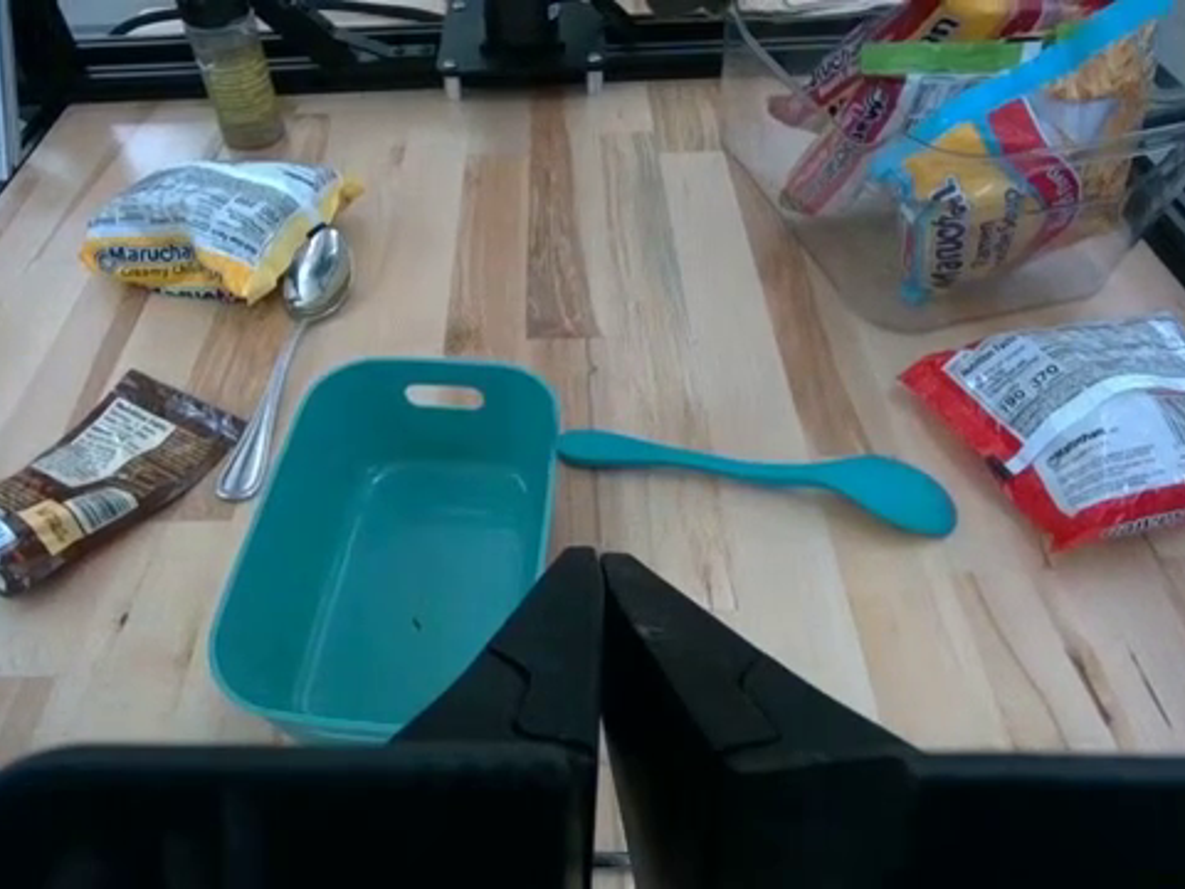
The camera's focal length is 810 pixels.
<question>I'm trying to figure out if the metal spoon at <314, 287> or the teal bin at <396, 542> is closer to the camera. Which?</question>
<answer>the teal bin</answer>
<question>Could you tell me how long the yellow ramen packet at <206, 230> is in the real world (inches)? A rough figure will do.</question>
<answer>about 5 inches</answer>
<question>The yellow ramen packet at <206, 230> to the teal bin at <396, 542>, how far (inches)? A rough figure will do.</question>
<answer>about 9 inches</answer>
